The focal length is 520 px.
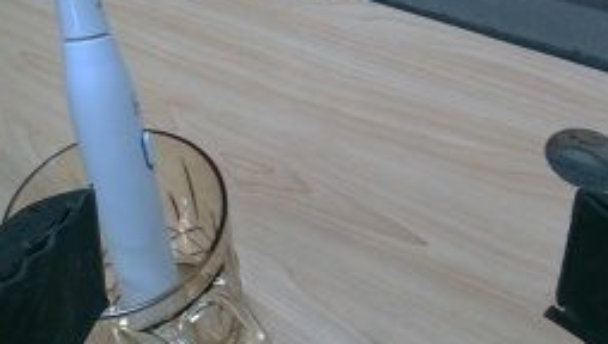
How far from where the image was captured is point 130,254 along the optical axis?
0.188 meters

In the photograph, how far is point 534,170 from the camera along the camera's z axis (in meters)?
0.311

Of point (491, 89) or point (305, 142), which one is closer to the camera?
point (305, 142)

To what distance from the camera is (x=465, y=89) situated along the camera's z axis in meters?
0.354

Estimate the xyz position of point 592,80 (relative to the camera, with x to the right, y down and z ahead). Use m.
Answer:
(0.196, -0.063, 0.359)

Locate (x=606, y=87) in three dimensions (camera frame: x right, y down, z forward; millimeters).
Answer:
(203, -57, 355)

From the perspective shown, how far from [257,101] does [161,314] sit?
8.19 inches

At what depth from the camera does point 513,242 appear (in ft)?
0.922

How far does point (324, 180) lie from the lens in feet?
1.010

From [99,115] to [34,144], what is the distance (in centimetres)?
18.8

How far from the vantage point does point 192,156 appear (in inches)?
7.71

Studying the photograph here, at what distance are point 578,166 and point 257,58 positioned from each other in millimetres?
222

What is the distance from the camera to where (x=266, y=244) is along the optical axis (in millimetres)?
282

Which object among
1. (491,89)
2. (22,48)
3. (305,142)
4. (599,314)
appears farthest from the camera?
(22,48)

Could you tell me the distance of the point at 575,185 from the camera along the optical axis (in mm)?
306

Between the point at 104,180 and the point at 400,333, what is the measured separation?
0.511 feet

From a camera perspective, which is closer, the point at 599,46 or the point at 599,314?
the point at 599,314
